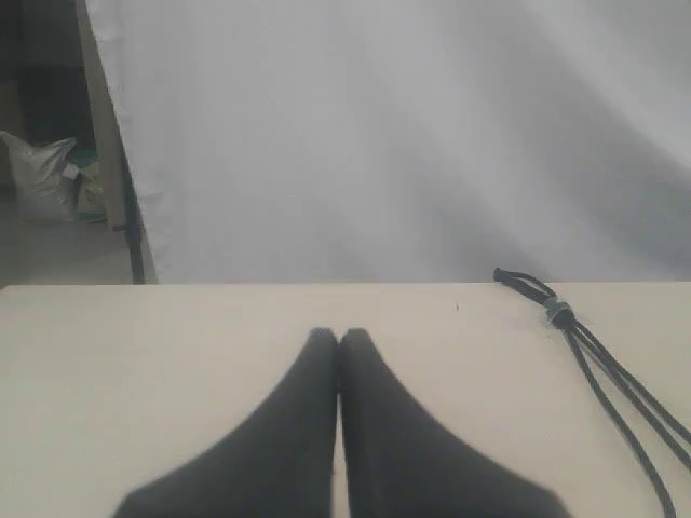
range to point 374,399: 8.3 centimeters
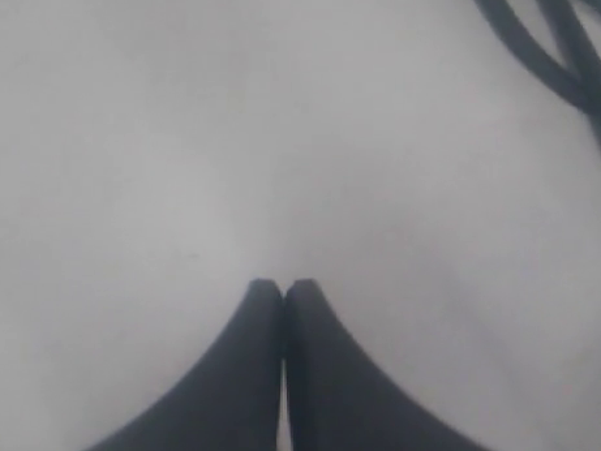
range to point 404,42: 20.5 centimeters
